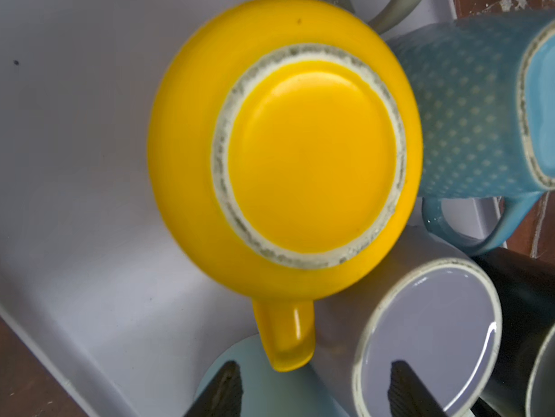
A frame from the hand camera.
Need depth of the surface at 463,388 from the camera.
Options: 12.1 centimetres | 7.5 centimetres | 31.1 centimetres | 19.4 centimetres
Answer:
12.1 centimetres
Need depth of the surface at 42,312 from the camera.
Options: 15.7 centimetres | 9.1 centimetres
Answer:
15.7 centimetres
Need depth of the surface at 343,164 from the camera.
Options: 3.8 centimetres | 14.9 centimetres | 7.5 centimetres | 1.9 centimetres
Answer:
7.5 centimetres
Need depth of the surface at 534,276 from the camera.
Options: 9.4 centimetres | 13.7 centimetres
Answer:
13.7 centimetres
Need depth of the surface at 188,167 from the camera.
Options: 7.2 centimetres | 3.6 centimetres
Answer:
7.2 centimetres
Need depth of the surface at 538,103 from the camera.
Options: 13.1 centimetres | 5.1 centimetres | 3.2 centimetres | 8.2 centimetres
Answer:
8.2 centimetres
